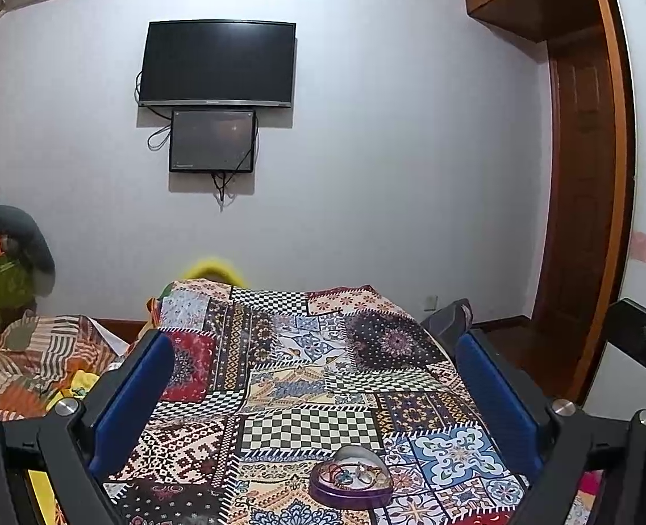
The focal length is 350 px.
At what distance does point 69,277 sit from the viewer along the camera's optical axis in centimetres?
148.8

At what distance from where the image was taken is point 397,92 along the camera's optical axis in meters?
1.647

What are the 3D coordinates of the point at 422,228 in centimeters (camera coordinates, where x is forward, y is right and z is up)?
(186.8, 55.2, 18.5)

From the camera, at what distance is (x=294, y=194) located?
1.665 meters

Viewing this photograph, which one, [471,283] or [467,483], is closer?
[467,483]

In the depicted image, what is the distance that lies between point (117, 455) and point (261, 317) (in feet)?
2.945

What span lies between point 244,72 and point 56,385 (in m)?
1.452

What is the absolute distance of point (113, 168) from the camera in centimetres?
142.8

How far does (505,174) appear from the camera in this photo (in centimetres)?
191.7

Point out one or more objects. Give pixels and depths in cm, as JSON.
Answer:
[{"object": "purple heart-shaped tin", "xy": [352, 477], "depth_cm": 37.2}, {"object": "television", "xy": [217, 65], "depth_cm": 135.6}, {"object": "patchwork cloth", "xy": [291, 380], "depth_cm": 73.9}]

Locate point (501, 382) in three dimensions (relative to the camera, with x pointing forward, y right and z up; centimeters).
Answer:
(8.6, 5.1, -3.5)

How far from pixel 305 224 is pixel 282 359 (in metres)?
1.005

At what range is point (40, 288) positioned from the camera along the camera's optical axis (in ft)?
4.762

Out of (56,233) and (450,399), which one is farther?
(56,233)

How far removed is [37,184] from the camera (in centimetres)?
132.4

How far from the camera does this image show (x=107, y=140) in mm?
1382

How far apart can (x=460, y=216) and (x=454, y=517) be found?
1.820 meters

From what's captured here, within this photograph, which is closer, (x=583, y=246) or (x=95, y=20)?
(x=95, y=20)
